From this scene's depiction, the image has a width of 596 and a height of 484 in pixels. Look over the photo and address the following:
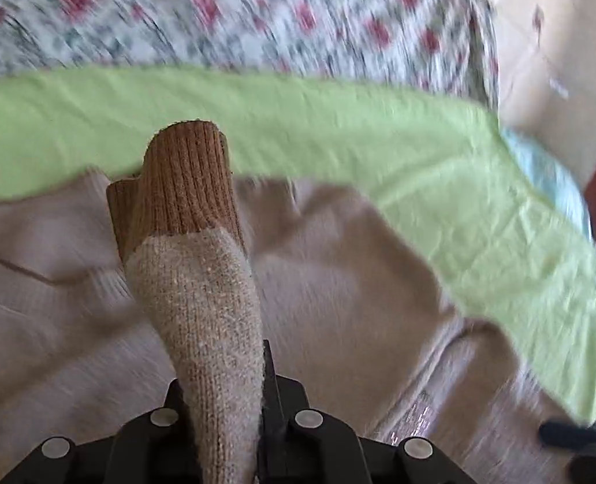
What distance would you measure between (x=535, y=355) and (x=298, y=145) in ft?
0.935

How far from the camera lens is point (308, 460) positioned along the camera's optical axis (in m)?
0.064

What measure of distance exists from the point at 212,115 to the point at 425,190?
22.1cm

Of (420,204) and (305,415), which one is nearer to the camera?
(305,415)

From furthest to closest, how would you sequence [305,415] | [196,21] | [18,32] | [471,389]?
[196,21] → [18,32] → [471,389] → [305,415]

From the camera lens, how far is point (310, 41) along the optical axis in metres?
0.445

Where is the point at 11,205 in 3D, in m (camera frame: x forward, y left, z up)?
(0.168, 0.176, 0.025)

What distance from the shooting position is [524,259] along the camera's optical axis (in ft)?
1.070

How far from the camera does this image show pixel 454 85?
0.669 metres

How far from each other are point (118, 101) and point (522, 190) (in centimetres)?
54.0

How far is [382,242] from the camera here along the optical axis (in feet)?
0.876

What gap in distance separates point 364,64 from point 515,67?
1.178m

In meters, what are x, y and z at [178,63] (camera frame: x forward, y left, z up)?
(0.332, 0.121, 0.194)

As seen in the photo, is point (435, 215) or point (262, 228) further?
point (435, 215)

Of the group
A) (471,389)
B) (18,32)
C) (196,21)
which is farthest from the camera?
(196,21)

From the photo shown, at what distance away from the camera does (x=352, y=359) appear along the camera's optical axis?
18.2 cm

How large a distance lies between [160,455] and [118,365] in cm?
9.7

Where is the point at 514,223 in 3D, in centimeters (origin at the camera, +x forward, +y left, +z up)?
(37.4, -26.6, 2.5)

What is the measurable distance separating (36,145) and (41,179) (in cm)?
3.9

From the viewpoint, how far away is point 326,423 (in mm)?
71

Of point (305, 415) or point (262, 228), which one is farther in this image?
point (262, 228)

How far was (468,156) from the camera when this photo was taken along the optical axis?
449 mm

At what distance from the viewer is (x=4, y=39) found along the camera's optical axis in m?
0.228
